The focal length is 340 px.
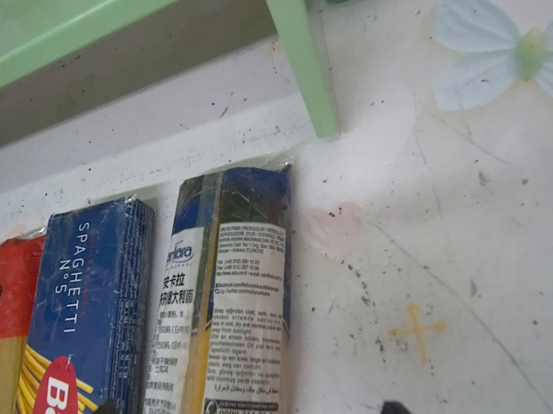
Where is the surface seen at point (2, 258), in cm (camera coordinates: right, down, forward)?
(-21.0, 3.7, 24.0)

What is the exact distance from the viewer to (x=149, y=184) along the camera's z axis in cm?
25.4

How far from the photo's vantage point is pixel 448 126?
0.643 feet

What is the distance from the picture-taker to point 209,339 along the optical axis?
160mm

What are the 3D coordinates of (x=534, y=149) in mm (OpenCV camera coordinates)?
(126, -26, 178)

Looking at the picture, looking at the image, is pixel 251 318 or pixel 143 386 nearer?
pixel 251 318

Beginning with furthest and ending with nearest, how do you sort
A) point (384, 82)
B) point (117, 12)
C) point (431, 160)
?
point (384, 82) > point (431, 160) > point (117, 12)

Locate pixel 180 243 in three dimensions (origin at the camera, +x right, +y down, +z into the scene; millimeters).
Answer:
(-57, 20, 193)

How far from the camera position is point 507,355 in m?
0.151

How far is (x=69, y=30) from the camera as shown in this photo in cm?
12.9

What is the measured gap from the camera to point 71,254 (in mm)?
211

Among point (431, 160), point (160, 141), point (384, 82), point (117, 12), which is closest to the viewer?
point (117, 12)

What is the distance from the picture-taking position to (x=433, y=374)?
0.514 ft

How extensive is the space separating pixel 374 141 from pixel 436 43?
2.70 inches

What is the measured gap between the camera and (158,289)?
0.725ft

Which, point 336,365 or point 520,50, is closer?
point 336,365

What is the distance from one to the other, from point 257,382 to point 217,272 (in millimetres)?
53

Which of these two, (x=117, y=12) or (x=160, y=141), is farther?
(x=160, y=141)

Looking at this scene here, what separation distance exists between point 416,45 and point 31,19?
20.5cm

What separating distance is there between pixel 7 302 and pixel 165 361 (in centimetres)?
14.3

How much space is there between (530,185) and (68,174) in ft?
1.084

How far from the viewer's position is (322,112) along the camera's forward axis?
18.6 cm

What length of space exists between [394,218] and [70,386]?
202 millimetres
